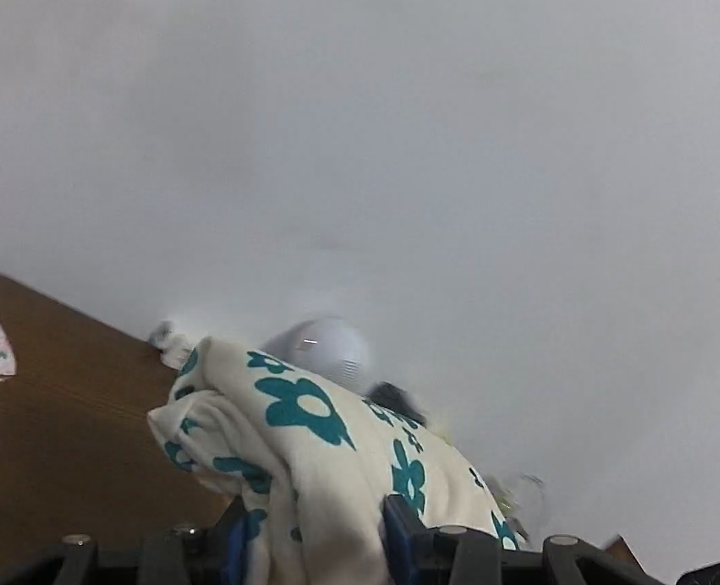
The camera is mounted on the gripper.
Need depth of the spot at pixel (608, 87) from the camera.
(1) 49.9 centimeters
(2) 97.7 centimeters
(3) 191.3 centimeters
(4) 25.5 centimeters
1
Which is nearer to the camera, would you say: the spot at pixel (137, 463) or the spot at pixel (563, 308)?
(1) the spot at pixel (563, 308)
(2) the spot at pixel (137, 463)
2
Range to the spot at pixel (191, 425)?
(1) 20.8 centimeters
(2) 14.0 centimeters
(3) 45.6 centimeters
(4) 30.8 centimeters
2
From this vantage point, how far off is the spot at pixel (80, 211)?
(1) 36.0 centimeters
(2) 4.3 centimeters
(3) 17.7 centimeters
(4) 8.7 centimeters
1
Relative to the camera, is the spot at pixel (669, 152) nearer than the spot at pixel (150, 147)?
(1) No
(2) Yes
1
